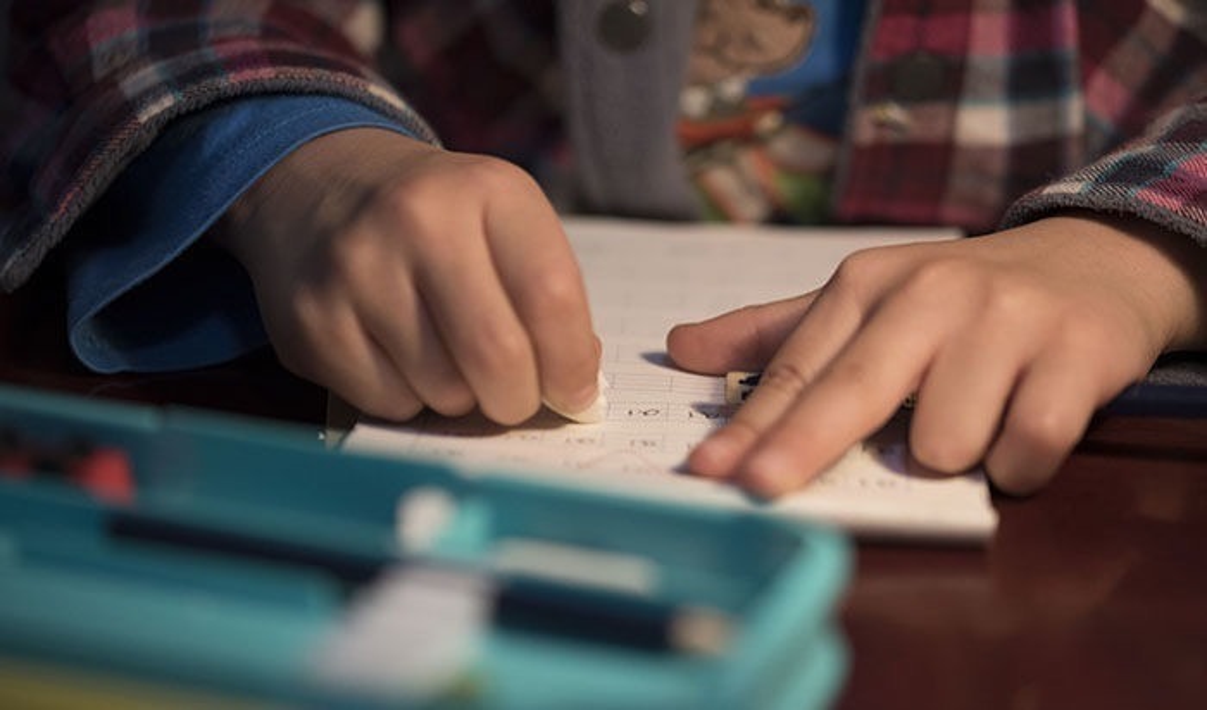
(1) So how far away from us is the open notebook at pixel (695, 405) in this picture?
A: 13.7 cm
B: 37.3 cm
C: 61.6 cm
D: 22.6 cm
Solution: C
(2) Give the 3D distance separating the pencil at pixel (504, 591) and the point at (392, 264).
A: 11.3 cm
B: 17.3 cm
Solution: B
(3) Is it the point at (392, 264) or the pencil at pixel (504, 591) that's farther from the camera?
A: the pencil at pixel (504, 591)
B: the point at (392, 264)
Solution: B
